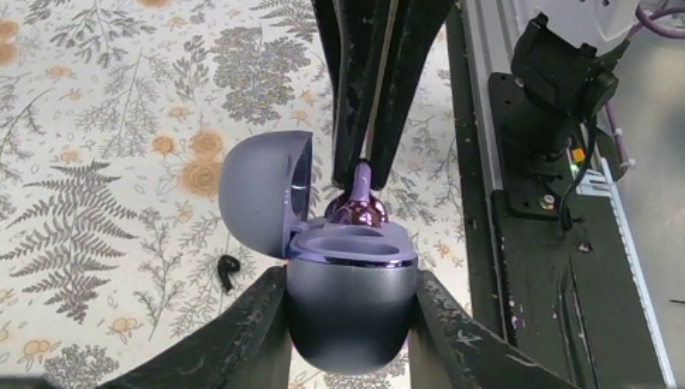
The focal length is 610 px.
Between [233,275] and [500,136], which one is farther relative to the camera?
[500,136]

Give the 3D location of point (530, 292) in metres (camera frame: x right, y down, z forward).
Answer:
(0.159, 0.083, 0.509)

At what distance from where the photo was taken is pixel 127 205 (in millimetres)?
516

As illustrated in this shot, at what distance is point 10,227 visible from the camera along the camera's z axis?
1.603 ft

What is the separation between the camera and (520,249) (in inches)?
21.10

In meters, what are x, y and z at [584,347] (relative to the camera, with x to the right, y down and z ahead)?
(0.196, 0.123, 0.482)

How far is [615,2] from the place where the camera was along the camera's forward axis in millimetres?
452

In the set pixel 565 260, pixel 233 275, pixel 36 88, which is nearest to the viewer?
pixel 233 275

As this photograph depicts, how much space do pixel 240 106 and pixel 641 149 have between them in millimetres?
425

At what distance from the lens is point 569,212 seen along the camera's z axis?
0.568 meters

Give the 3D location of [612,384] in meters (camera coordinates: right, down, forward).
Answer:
(0.210, 0.147, 0.462)

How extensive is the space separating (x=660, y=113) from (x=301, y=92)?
0.410 metres

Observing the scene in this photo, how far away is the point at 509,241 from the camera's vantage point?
54.0 centimetres

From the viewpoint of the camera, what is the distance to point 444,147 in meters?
0.610

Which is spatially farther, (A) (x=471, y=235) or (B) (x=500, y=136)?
(B) (x=500, y=136)

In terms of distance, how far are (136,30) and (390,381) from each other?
0.462 m

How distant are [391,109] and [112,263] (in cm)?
39.1

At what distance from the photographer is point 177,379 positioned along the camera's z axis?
79mm

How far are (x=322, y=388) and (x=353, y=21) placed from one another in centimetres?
34.9

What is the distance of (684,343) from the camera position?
1.622 ft

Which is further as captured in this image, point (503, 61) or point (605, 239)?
point (503, 61)

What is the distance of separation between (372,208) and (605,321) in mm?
423

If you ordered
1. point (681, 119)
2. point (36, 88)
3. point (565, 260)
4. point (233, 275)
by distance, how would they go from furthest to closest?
point (681, 119) → point (36, 88) → point (565, 260) → point (233, 275)
